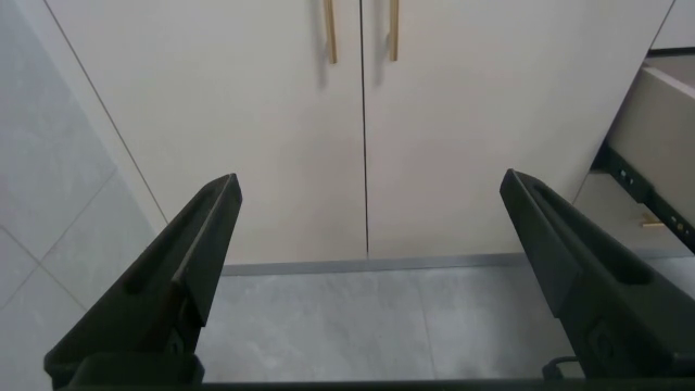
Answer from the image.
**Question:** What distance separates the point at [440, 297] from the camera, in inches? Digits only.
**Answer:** 32.1

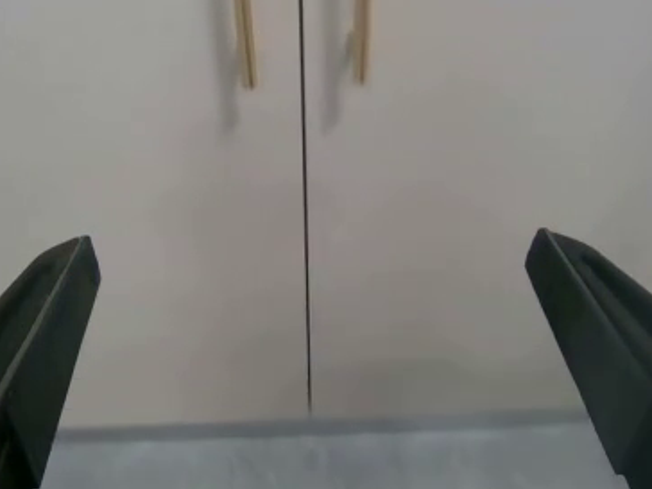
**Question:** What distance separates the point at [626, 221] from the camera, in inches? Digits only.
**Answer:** 20.9

